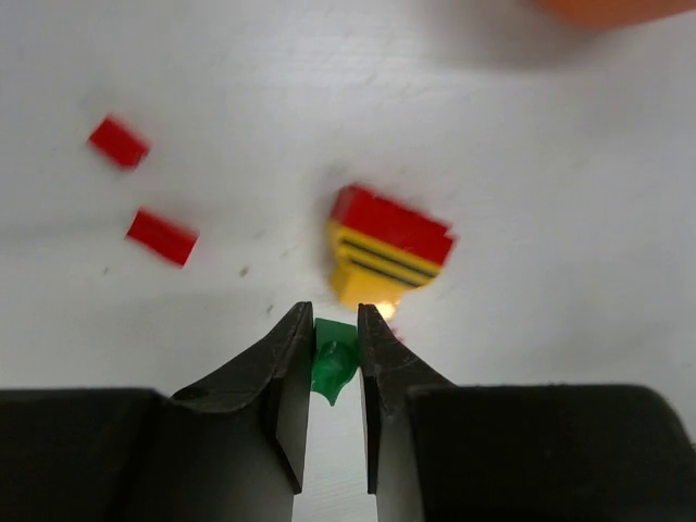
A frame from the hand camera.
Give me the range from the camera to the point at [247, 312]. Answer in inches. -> 9.7 inches
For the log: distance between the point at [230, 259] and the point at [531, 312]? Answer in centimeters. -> 20.5 centimeters
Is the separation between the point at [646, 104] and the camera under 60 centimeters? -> yep
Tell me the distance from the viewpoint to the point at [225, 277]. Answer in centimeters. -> 23.8 centimeters
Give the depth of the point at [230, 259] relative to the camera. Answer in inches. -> 9.3 inches
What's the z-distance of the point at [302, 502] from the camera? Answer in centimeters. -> 7.6 centimeters
